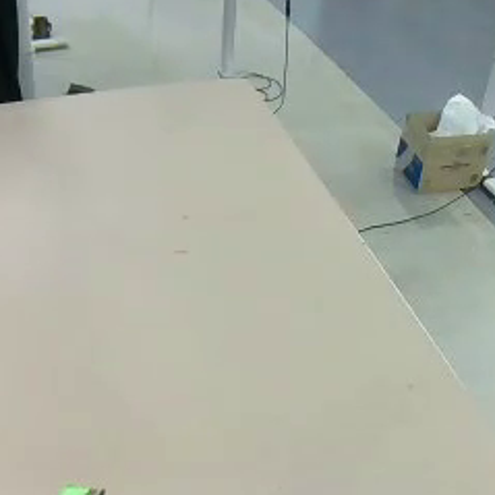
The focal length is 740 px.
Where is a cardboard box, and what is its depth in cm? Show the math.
Pixel: (438, 164)
Edge pixels: (401, 143), (484, 169)
Size in pixels = sqrt((484 - 401)^2 + (169 - 143)^2) = 87 px
Actual size: about 31.9 cm
Distance from the camera = focal length * actual size / size in pixels = 740 * 31.9 / 87 = 271.3 cm
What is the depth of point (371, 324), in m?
0.694
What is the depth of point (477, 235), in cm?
244.7
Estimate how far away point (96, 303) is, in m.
0.688
